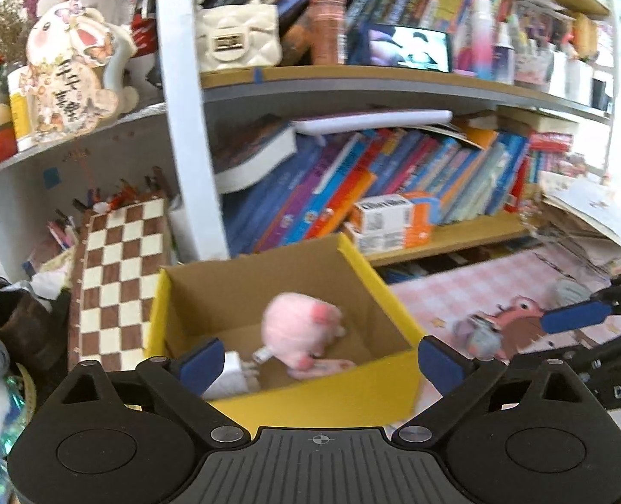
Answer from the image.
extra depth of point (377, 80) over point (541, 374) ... 40.2 centimeters
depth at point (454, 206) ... 58.2 centimeters
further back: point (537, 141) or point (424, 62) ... point (537, 141)
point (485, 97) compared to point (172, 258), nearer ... point (172, 258)
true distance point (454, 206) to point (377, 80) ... 28.2 centimeters
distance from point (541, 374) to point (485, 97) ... 64.5 centimeters
